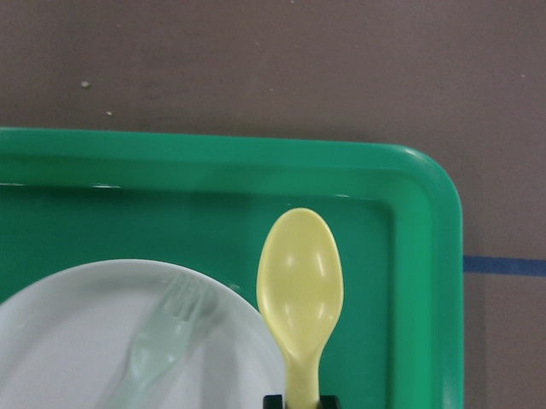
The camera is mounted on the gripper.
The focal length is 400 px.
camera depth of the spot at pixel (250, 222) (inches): 8.4
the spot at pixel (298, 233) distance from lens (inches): 6.3
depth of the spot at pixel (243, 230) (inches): 8.4
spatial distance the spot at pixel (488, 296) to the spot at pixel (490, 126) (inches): 3.8
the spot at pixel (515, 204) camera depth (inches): 8.8
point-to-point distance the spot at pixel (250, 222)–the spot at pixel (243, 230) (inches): 0.2
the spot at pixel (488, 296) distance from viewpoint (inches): 8.5
